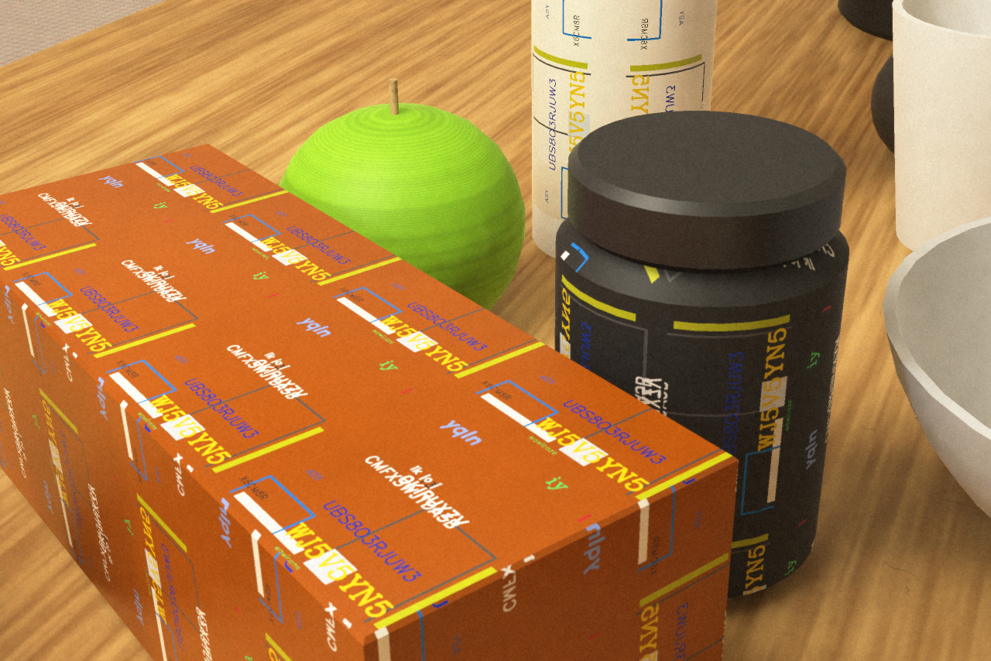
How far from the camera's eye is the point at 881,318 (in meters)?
0.426

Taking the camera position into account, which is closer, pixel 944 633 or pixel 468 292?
pixel 944 633

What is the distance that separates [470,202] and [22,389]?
13.2 cm

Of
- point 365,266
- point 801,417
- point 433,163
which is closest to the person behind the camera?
point 801,417

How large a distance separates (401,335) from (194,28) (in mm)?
505

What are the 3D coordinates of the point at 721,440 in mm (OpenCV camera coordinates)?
(47, 23, 279)

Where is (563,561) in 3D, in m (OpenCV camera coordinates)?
(0.011, 0.037, 0.216)

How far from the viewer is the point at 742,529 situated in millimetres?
291

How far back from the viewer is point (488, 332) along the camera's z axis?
0.908 feet

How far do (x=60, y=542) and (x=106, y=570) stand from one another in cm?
3.3

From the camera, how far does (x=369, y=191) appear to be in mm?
374

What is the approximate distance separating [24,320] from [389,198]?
11.3 centimetres

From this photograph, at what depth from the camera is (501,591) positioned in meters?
0.210

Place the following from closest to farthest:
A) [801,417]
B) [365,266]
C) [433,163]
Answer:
[801,417] → [365,266] → [433,163]

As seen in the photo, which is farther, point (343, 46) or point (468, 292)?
point (343, 46)

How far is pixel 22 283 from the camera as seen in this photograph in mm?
300

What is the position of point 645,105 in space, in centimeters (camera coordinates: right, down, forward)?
(4.8, -7.2, 43.2)

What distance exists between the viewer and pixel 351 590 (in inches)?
8.07

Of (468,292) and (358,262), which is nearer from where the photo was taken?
(358,262)

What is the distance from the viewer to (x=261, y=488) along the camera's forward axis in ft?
0.752

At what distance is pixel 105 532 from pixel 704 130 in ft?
0.511

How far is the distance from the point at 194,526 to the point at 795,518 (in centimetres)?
13.2

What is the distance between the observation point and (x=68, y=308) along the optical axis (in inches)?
11.38
